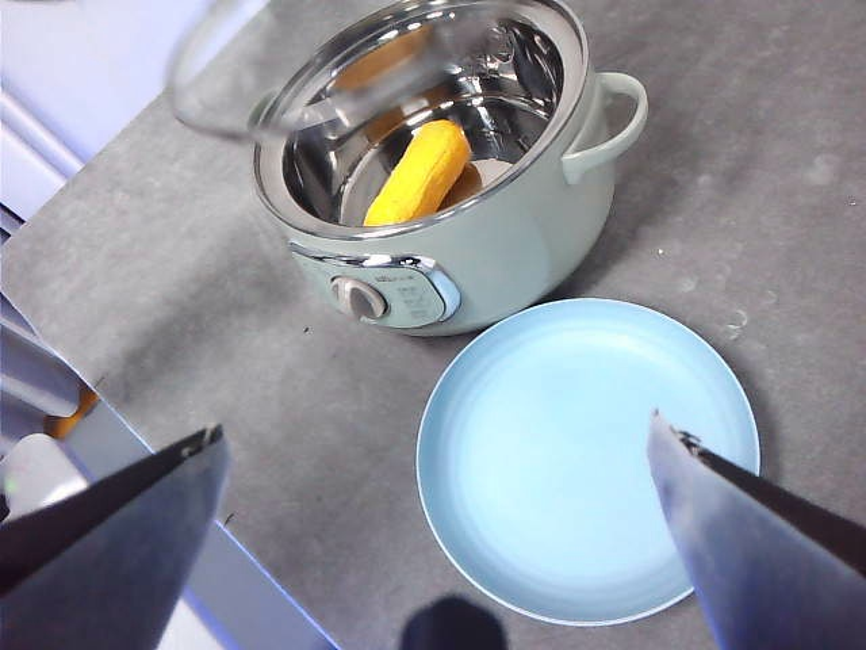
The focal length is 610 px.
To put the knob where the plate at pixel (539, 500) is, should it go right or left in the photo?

right

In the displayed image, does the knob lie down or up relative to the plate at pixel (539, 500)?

up

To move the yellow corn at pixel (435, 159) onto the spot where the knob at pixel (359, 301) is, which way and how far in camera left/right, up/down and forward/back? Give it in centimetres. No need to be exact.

left by 5, down by 11 and back by 5

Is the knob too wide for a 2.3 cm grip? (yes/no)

yes

